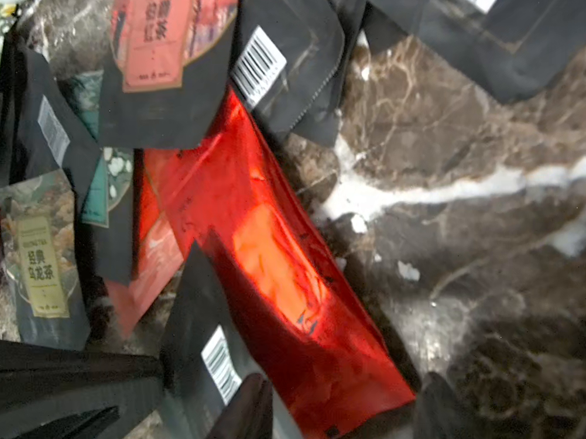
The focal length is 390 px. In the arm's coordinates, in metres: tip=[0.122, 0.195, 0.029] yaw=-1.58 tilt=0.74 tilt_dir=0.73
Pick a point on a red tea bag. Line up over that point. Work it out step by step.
Red tea bag: at (285, 288)
Spot straight below the gripper: (361, 368)
Error right in the image ≈ -0.022 m
Error up in the image ≈ 0.017 m
Image right, in the arm's axes = (cos(yaw), sin(yaw)) = (cos(-1.58), sin(-1.58)) = (-0.009, -1.000)
Image up, in the arm's axes = (-sin(yaw), cos(yaw)) = (1.000, -0.009)
Move = error right × image right + error up × image up = -0.022 × (-0.009, -1.000) + 0.017 × (1.000, -0.009) = (0.017, 0.022) m
Goal = tip + move = (0.122, 0.195) + (0.017, 0.022) = (0.139, 0.217) m
Length of the move = √(0.017² + 0.022²) = 0.028 m
Already lined up (within 0.02 m)? 0.028 ≥ 0.02, so no
